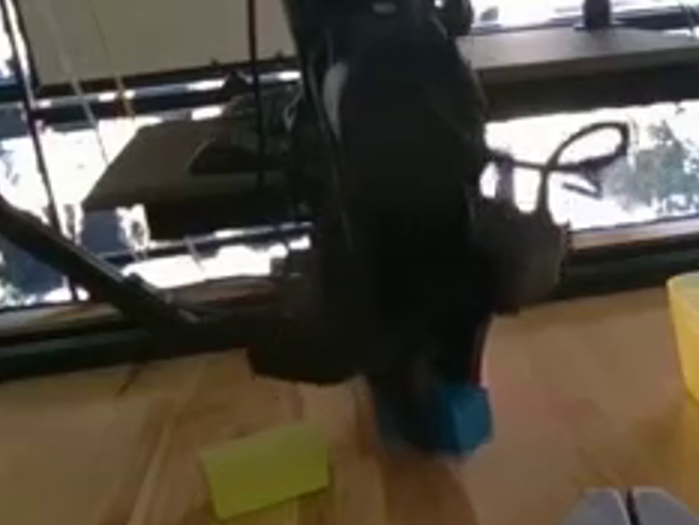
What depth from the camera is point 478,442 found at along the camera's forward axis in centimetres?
52.4

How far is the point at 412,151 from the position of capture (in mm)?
425

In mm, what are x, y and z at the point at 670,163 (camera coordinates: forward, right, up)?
(2843, 965, 303)

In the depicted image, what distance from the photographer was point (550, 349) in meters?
0.668

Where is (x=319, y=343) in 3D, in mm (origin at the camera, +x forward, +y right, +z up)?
(478, -13, -40)

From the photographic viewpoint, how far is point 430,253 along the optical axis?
18.16 inches

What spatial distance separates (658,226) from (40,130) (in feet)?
9.803

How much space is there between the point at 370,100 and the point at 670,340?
1.088ft

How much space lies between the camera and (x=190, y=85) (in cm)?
331.5

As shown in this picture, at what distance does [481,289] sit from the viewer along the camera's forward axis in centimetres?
47.7

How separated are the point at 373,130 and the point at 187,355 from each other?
38.8 cm

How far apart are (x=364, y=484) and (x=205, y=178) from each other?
632mm

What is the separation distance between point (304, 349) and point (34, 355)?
1.159 feet

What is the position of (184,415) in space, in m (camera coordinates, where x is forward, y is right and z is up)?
(0.650, -0.103, -0.100)

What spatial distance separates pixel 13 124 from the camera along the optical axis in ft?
11.722

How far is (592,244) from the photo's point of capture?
0.837 meters

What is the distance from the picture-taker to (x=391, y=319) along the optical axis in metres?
0.455

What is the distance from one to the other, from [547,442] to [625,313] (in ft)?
0.700

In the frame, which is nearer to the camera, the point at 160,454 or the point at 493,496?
the point at 493,496
